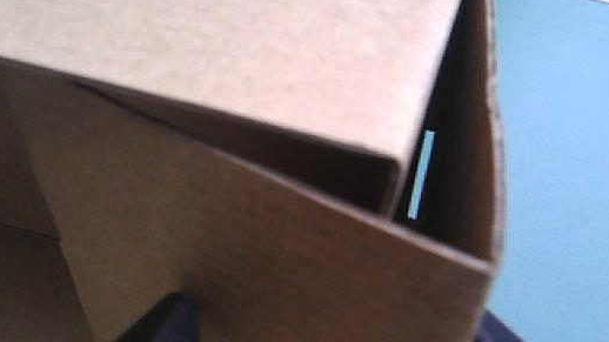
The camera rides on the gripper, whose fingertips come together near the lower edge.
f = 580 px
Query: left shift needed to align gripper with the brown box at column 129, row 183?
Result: yes
